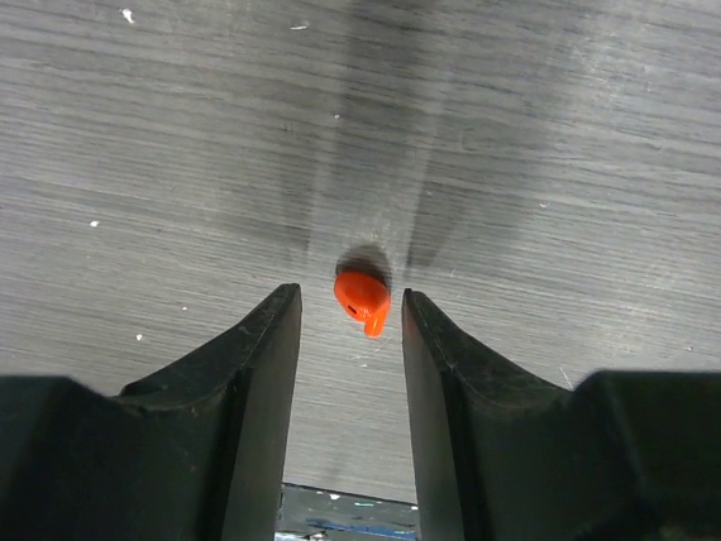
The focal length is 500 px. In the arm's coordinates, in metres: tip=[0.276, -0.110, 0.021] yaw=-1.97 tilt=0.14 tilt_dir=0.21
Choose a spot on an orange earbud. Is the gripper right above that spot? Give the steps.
Orange earbud: pixel (362, 295)
Going straight down, the gripper lands at: (349, 288)
Error right in the image ~ 0.004 m
Error up in the image ~ -0.002 m
Image right, in the arm's axes = (cos(yaw), sin(yaw)) = (cos(-1.97), sin(-1.97)) = (-0.389, -0.921)
Image up, in the arm's axes = (-sin(yaw), cos(yaw)) = (0.921, -0.389)
Move = error right * image right + error up * image up = 0.004 * (-0.389, -0.921) + (-0.002) * (0.921, -0.389) = (-0.003, -0.003) m
Goal = tip + move = (0.276, -0.110) + (-0.003, -0.003) = (0.273, -0.113) m
Length of the move = sqrt((-0.003)**2 + (-0.003)**2) = 0.004 m
Lined up (within 0.02 m)? 0.004 < 0.02, so yes
